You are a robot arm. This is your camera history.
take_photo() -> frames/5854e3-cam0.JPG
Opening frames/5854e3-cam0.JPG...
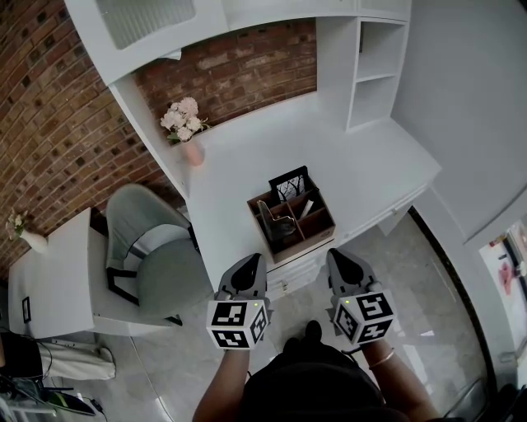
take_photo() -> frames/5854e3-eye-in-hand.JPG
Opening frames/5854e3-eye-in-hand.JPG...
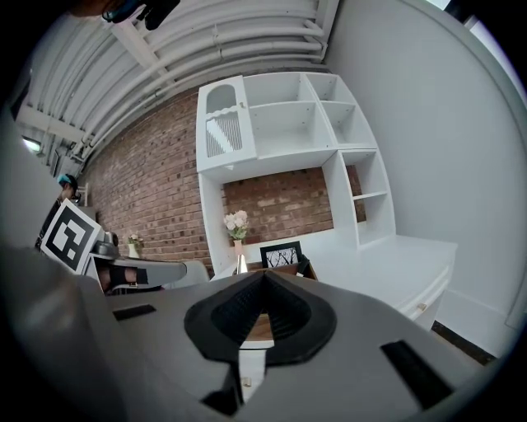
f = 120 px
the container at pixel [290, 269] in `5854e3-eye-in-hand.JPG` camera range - 29 centimeters.
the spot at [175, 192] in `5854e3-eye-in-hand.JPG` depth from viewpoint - 89 centimeters.
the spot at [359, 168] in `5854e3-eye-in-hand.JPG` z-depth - 71 centimeters.
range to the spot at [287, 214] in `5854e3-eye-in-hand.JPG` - 84 centimeters.
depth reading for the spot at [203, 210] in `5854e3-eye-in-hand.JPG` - 55 centimeters.
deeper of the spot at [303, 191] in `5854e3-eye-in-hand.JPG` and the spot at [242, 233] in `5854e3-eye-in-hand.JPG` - The spot at [303, 191] in `5854e3-eye-in-hand.JPG`.
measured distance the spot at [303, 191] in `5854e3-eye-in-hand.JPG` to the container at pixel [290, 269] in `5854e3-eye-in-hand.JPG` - 66 centimeters.
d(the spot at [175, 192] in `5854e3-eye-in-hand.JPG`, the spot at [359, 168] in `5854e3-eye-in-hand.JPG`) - 140 centimeters.
